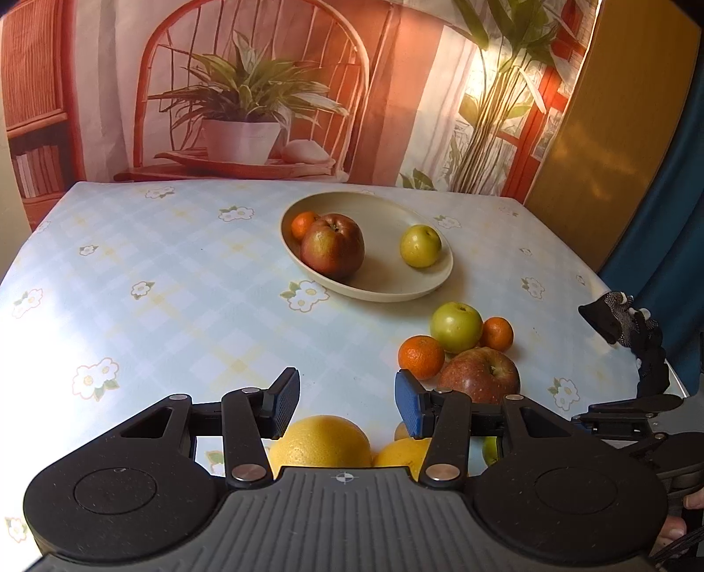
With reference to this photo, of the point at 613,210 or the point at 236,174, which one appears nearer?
the point at 236,174

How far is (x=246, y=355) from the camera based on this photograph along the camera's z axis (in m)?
0.250

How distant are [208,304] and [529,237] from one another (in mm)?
516

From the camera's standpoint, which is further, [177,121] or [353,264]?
[177,121]

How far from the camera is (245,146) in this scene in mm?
526

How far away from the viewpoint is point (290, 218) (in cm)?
35.5

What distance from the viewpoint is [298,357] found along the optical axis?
260mm

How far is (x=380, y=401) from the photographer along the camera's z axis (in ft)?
0.799

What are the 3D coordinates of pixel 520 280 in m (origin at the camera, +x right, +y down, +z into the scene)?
(0.237, -0.021, 0.404)

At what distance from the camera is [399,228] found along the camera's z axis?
0.413 metres

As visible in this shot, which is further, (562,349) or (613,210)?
(613,210)

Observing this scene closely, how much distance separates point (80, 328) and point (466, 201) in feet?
1.978

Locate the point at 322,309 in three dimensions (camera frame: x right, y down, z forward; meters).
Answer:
(-0.021, 0.012, 0.301)

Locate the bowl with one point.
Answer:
[387,291]

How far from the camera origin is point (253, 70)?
43.1cm

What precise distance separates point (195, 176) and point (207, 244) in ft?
0.985

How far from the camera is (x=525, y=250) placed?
474mm

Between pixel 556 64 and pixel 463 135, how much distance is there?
12.38 inches
